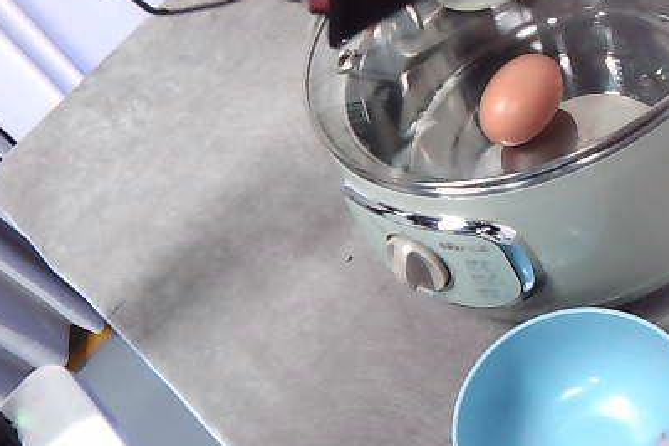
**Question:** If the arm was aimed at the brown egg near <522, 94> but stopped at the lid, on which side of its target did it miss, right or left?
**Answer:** right

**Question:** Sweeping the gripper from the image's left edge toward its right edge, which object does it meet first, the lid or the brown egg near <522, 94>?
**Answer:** the brown egg

